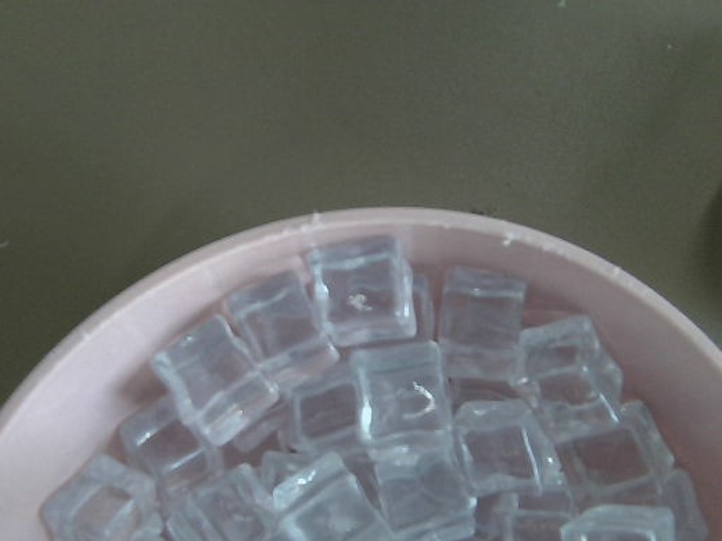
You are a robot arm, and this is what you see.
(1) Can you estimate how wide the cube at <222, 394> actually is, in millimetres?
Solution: 23 millimetres
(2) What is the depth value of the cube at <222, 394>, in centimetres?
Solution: 16 centimetres
